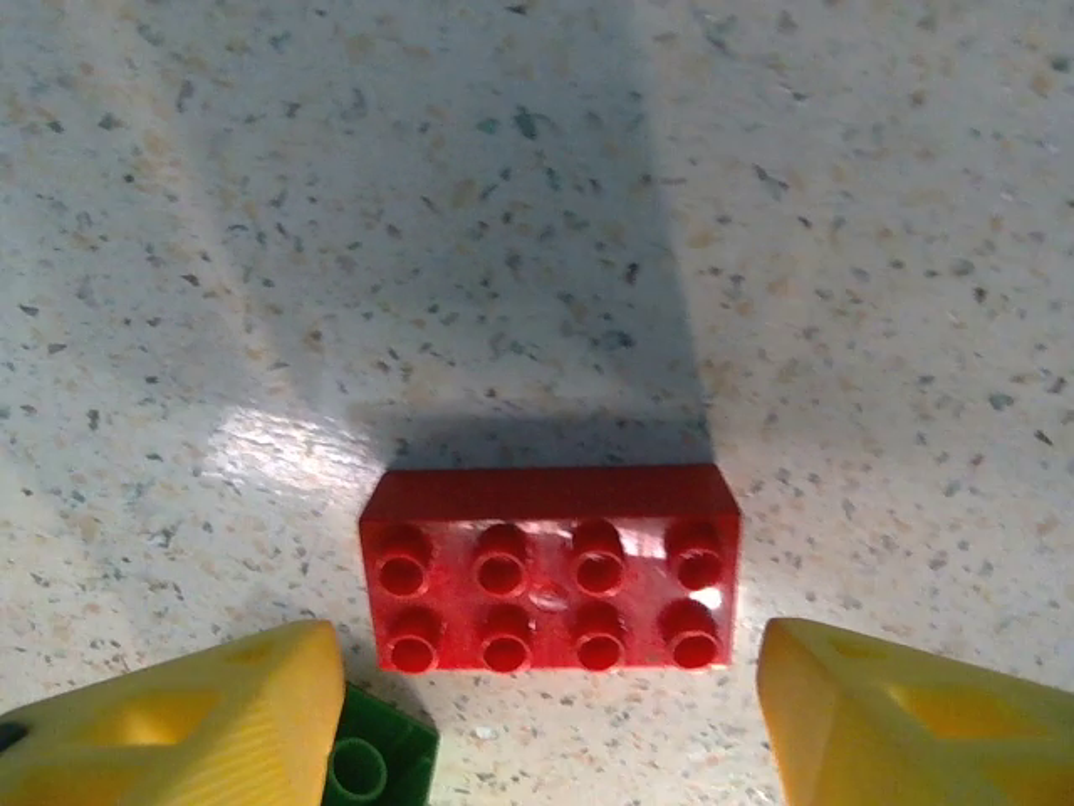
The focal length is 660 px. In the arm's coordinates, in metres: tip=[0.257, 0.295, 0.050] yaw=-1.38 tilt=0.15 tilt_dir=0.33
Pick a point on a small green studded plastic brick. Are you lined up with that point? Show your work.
Small green studded plastic brick: pixel (381, 759)
Going straight down, the gripper lands at: (550, 579)
Gap right in the image ≈ -0.035 m
Gap up in the image ≈ -0.048 m
Image right, in the arm's axes = (cos(yaw), sin(yaw)) = (cos(-1.38), sin(-1.38)) = (0.190, -0.982)
Image up, in the arm's axes = (-sin(yaw), cos(yaw)) = (0.982, 0.190)
Move = gap right × image right + gap up × image up = -0.035 × (0.190, -0.982) + (-0.048) × (0.982, 0.190) = (-0.054, 0.025) m
Target = tip + move = (0.257, 0.295) + (-0.054, 0.025) = (0.203, 0.320) m
Distance to move = √((-0.054)² + 0.025²) = 0.060 m
Lined up (within 0.02 m)? 0.060 ≥ 0.02, so no
